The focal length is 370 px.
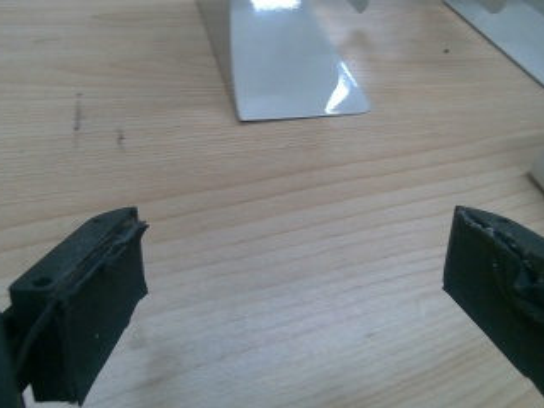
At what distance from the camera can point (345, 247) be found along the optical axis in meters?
0.165

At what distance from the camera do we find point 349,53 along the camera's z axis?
26.0cm

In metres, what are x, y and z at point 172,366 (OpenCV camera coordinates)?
(-0.034, 0.056, 0.125)

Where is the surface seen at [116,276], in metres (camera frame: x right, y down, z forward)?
(-0.032, 0.015, 0.075)

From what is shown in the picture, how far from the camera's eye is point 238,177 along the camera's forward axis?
179 mm

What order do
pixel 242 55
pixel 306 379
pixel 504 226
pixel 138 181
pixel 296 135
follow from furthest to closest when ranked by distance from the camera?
pixel 242 55
pixel 296 135
pixel 138 181
pixel 306 379
pixel 504 226

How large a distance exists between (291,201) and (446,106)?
5.35 inches

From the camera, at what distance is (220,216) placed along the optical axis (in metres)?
0.164

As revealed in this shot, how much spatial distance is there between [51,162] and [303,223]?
4.71 inches

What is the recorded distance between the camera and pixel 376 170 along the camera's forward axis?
0.644ft

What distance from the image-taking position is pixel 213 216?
0.163 meters

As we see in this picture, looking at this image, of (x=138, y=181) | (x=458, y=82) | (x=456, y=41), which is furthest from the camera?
(x=456, y=41)

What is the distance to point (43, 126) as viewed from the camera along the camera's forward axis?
0.582 ft

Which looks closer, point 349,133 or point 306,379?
point 306,379

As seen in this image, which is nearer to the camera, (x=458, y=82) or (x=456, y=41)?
(x=458, y=82)

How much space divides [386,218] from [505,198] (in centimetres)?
7.2

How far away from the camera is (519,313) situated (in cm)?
7.1

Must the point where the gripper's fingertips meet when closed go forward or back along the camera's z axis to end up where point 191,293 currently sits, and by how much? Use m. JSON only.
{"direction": "forward", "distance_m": 0.027}

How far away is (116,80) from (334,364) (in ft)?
0.606

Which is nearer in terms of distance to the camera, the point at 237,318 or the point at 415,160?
the point at 237,318

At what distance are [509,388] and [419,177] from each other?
0.333ft

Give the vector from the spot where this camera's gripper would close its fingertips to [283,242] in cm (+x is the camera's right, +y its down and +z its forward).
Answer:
(0.0, 0.9, 4.8)

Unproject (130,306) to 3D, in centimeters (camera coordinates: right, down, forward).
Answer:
(-3.2, 2.3, 8.2)

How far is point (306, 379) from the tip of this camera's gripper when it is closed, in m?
0.057

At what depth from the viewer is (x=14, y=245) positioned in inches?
5.50

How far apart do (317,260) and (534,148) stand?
16.6 centimetres

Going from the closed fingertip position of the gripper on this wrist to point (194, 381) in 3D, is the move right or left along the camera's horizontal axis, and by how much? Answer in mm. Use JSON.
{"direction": "left", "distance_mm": 31}
